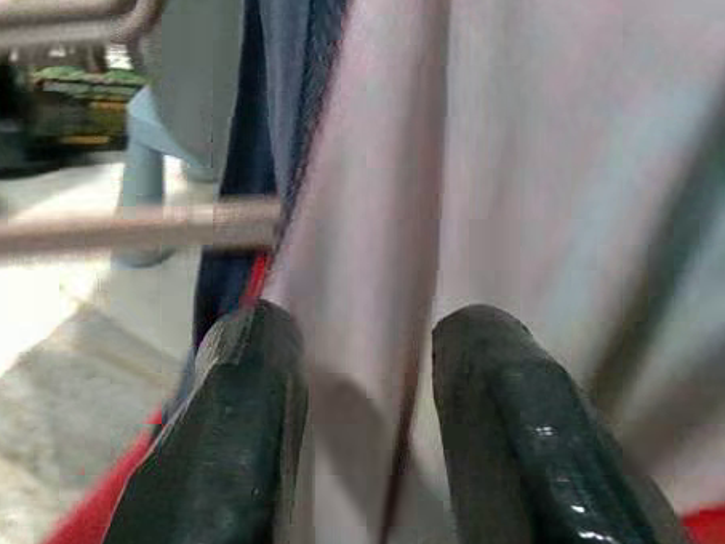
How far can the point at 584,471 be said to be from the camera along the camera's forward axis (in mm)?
62

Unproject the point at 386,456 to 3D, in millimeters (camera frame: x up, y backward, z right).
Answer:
(-38, -134, 5)

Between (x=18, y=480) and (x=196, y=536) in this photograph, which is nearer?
(x=196, y=536)

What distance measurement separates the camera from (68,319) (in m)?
0.906

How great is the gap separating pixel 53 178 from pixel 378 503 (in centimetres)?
106.3

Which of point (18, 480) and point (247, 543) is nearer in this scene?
point (247, 543)

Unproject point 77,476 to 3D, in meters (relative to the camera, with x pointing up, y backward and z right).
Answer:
(-0.256, -0.783, -0.357)

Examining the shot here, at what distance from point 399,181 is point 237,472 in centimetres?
6.8

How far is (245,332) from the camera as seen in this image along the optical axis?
8.7cm

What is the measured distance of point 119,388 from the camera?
86.5 centimetres

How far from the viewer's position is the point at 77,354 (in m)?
0.879

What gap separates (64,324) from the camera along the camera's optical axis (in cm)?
89.9

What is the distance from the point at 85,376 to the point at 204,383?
2.881ft

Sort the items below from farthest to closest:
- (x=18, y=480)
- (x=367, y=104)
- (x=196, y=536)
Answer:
1. (x=18, y=480)
2. (x=367, y=104)
3. (x=196, y=536)

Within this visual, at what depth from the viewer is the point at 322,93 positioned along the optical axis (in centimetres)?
11.1

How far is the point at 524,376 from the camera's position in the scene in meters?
0.074

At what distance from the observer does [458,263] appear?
0.126 meters

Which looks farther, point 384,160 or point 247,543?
point 384,160

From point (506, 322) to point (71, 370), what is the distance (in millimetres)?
887

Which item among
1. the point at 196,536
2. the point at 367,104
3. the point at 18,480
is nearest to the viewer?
the point at 196,536

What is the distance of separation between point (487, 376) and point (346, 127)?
0.054 metres

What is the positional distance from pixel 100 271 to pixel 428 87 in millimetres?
947

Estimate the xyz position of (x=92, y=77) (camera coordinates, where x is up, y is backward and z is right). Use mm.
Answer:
(305, -997, -425)
